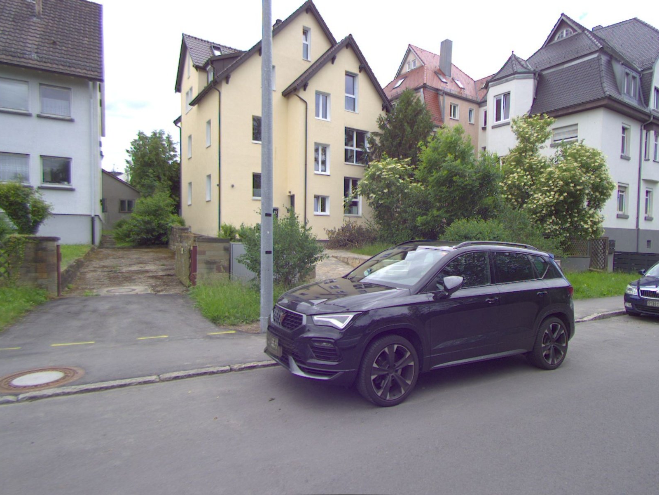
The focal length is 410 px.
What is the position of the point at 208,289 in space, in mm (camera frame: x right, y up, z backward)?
(-2674, -889, -9140)

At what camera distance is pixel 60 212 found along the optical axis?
58.0 ft

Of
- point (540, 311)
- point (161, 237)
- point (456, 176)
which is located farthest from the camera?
point (161, 237)

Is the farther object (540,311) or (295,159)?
(295,159)

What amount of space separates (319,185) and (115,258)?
12277 millimetres

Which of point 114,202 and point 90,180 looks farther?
point 114,202

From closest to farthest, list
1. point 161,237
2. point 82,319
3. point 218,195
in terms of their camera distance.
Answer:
point 82,319 → point 161,237 → point 218,195

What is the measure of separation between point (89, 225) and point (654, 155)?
107 ft

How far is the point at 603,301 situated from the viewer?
33.5 ft

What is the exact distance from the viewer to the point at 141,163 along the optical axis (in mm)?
31804

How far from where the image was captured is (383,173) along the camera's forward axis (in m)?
18.7

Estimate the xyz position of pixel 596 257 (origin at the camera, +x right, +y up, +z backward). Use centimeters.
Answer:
(1461, -51, -2155)

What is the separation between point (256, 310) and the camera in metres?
8.03

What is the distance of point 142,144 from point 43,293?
25590mm

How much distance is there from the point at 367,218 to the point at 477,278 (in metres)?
20.2

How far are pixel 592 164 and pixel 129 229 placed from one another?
2106cm

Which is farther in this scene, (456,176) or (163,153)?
(163,153)

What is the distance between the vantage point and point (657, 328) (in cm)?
746

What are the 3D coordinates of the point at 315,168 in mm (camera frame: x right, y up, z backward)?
(-767, 4275, -23031)

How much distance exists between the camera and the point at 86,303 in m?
8.08

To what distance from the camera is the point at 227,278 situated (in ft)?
33.8

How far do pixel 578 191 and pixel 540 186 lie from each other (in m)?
1.90

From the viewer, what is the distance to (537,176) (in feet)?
61.2
